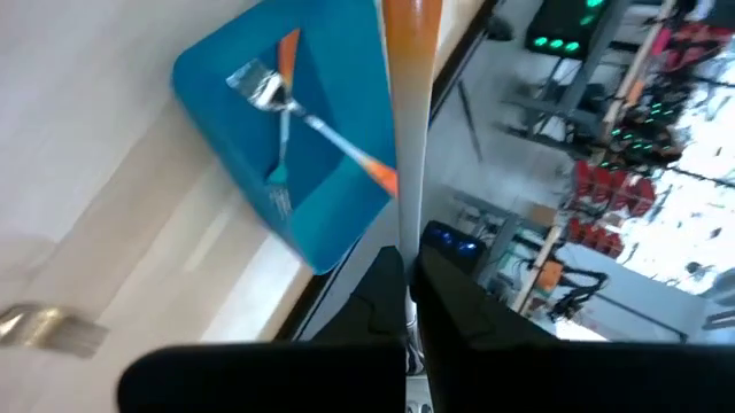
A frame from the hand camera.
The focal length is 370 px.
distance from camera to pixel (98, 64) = 189 millimetres.
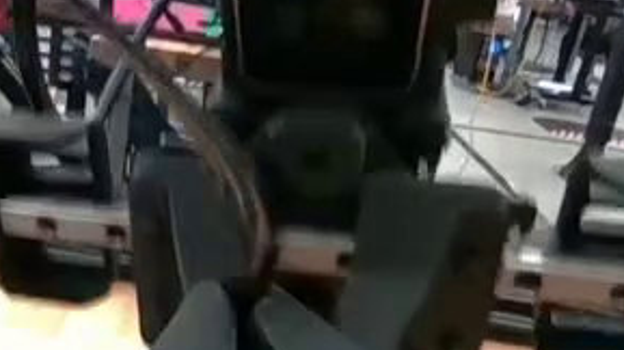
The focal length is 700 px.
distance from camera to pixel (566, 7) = 5170 millimetres.
